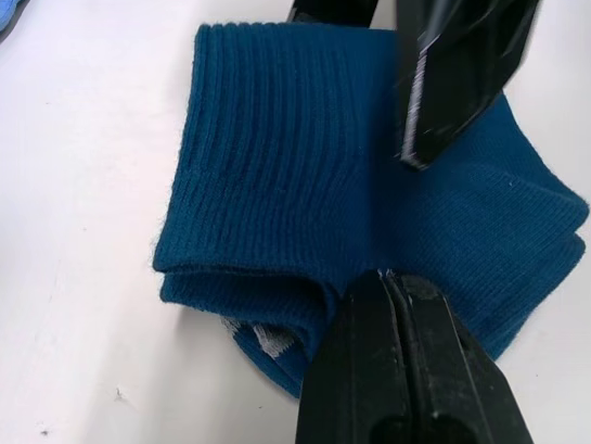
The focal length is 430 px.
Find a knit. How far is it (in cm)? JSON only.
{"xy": [295, 199], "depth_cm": 9.5}
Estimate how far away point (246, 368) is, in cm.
9.8
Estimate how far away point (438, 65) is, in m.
0.07
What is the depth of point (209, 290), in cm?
8.2
